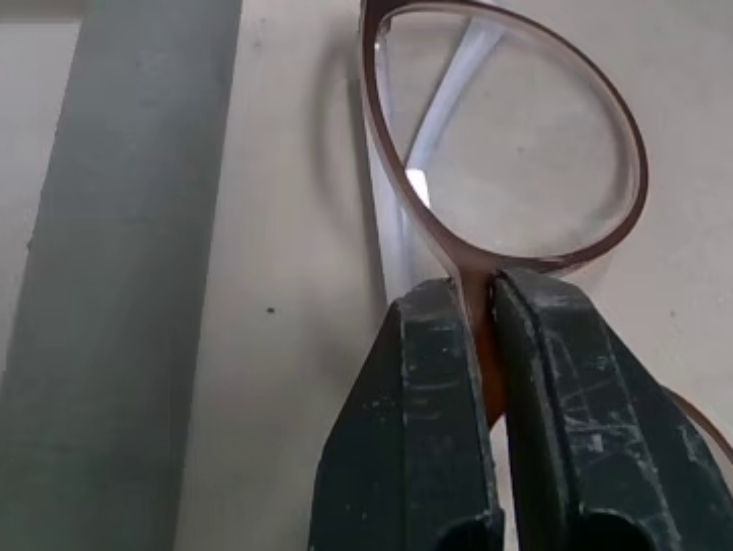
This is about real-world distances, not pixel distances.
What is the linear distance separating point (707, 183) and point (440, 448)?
80 mm

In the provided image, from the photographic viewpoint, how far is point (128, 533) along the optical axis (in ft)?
0.35

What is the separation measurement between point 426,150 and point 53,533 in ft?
0.27

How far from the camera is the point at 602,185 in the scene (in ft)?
0.43

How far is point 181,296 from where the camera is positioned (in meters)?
0.12

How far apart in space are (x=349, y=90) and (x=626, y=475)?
0.10 metres

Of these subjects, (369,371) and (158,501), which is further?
(158,501)

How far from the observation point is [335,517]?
0.06 m

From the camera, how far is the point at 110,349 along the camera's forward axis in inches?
4.35

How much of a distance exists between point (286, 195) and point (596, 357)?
75 mm

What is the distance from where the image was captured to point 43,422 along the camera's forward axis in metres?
0.11

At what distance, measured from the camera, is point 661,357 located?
0.12 m

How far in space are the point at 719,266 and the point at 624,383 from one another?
59 mm

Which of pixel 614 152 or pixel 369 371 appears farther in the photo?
pixel 614 152

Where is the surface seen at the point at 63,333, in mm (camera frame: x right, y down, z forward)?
(-41, 8, 110)

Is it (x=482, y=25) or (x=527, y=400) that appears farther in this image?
(x=482, y=25)

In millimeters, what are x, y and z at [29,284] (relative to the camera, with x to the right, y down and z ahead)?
(-47, 1, 112)

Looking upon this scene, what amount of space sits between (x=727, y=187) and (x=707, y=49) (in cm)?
2.6

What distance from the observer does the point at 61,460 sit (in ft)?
0.35

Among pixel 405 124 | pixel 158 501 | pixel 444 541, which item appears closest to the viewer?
pixel 444 541

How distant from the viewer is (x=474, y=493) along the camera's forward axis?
0.07 m

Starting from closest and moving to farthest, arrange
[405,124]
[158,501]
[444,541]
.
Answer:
[444,541] < [158,501] < [405,124]

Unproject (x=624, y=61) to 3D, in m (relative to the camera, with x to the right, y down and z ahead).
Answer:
(0.045, -0.037, 0.134)
